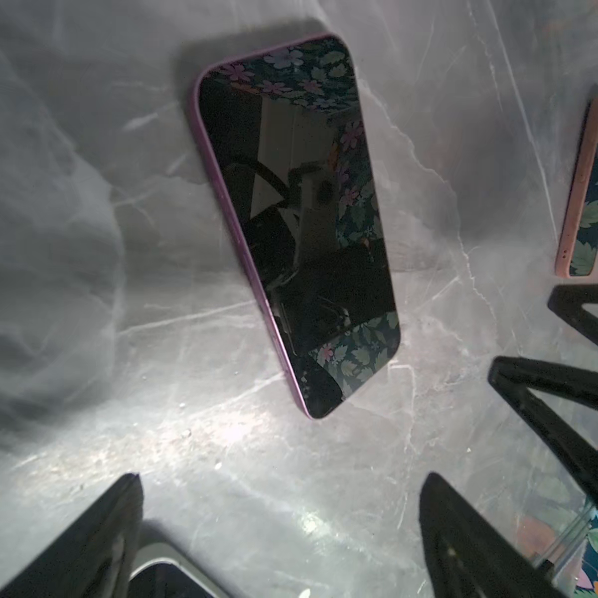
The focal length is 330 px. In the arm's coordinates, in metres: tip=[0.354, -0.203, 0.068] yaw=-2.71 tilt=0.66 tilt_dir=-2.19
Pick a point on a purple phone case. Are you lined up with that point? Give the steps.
Purple phone case: at (201, 135)
Spot straight below the gripper: (208, 416)
Offset right in the image ≈ -0.003 m
Offset up in the image ≈ 0.099 m
Image right, in the arm's axes = (cos(yaw), sin(yaw)) = (cos(-2.71), sin(-2.71)) = (-0.908, -0.418)
Image up, in the arm's axes = (-sin(yaw), cos(yaw)) = (0.418, -0.908)
Move = offset right × image right + offset up × image up = -0.003 × (-0.908, -0.418) + 0.099 × (0.418, -0.908) = (0.044, -0.089) m
Target = tip + move = (0.354, -0.203) + (0.044, -0.089) = (0.398, -0.292) m
Length of the move = √(0.044² + (-0.089)²) = 0.099 m
Lined up (within 0.02 m)? 0.099 ≥ 0.02, so no
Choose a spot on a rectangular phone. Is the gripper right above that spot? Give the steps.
Rectangular phone: at (274, 104)
Spot straight below the gripper: (208, 416)
Offset right in the image ≈ 0.024 m
Offset up in the image ≈ 0.112 m
Image right, in the arm's axes = (cos(yaw), sin(yaw)) = (cos(-2.71), sin(-2.71)) = (-0.908, -0.418)
Image up, in the arm's axes = (-sin(yaw), cos(yaw)) = (0.418, -0.908)
Move = offset right × image right + offset up × image up = 0.024 × (-0.908, -0.418) + 0.112 × (0.418, -0.908) = (0.025, -0.112) m
Target = tip + move = (0.354, -0.203) + (0.025, -0.112) = (0.379, -0.315) m
Length of the move = √(0.025² + (-0.112)²) = 0.115 m
Lined up (within 0.02 m)? 0.115 ≥ 0.02, so no
